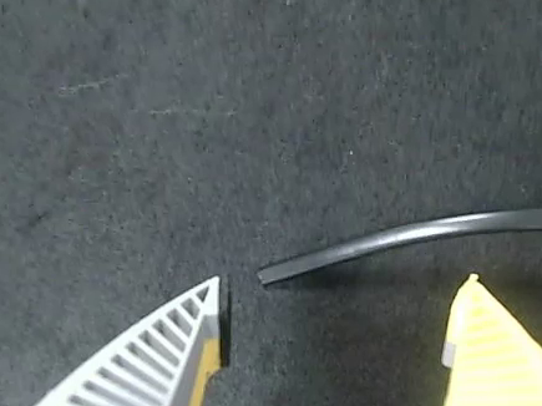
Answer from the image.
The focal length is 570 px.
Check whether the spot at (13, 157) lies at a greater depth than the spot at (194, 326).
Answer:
Yes.
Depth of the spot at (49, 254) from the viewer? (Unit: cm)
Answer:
16.2 cm.
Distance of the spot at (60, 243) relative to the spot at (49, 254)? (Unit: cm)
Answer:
0.5 cm.
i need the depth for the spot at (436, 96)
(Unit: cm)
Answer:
16.1 cm.
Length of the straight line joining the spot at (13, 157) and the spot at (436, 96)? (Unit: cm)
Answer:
12.4 cm.
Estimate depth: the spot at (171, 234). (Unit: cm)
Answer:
16.1 cm.
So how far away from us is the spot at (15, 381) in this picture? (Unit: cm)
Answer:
15.8 cm.
